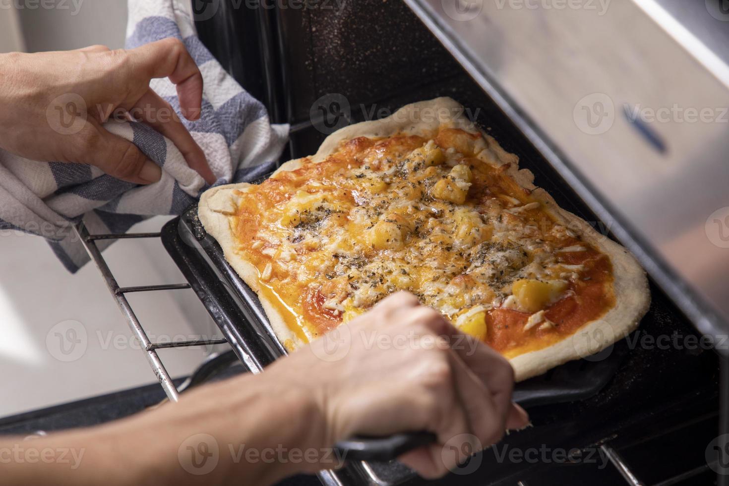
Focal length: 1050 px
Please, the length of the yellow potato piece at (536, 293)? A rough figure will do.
4 centimetres
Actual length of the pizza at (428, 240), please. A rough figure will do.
34 centimetres
